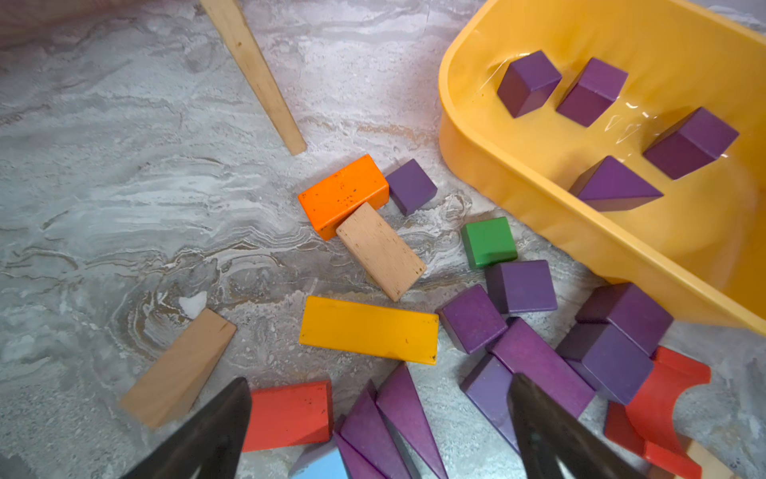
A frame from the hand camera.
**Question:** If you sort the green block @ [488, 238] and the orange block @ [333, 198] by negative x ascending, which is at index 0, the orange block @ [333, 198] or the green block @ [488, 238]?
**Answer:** the green block

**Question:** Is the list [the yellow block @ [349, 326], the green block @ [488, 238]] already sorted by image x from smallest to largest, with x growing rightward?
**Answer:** yes

